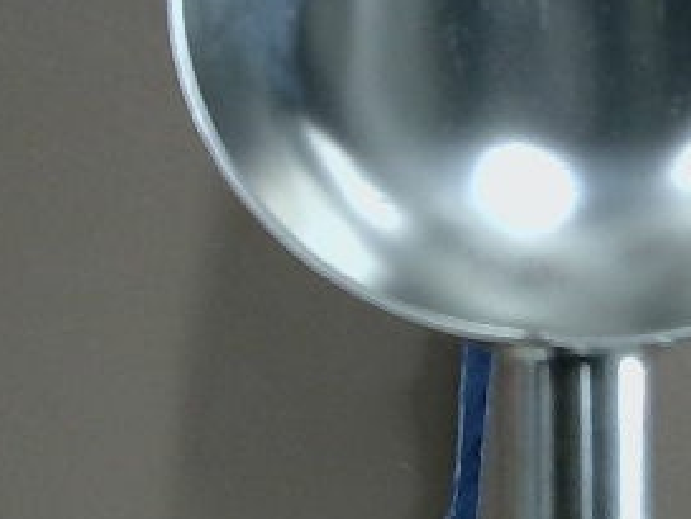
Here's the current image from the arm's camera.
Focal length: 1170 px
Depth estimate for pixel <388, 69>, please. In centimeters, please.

16 centimeters

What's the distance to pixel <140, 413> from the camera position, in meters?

0.26 meters

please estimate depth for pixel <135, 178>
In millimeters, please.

262 millimeters

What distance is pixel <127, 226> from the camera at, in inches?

10 inches

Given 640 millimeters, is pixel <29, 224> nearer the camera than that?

Yep

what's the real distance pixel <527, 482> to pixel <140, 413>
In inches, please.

6 inches

